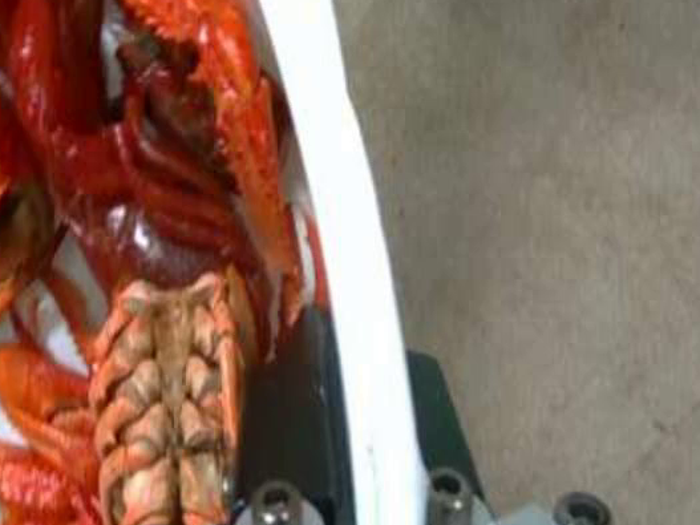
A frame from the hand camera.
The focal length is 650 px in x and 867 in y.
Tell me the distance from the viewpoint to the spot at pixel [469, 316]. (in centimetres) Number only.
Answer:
73.4
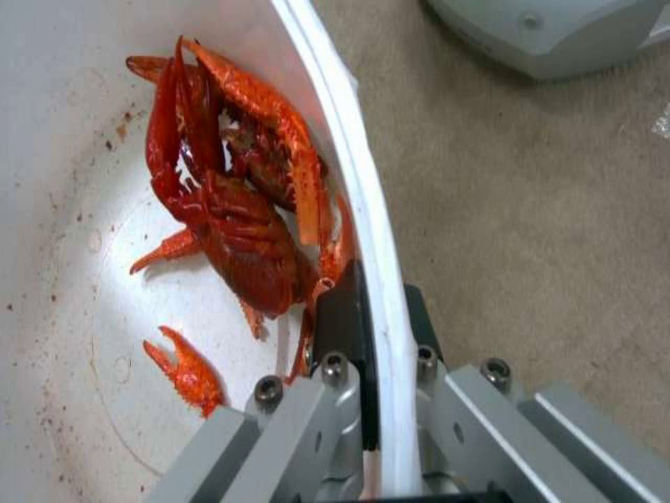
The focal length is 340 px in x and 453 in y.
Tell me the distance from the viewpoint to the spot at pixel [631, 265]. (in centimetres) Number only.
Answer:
58.3
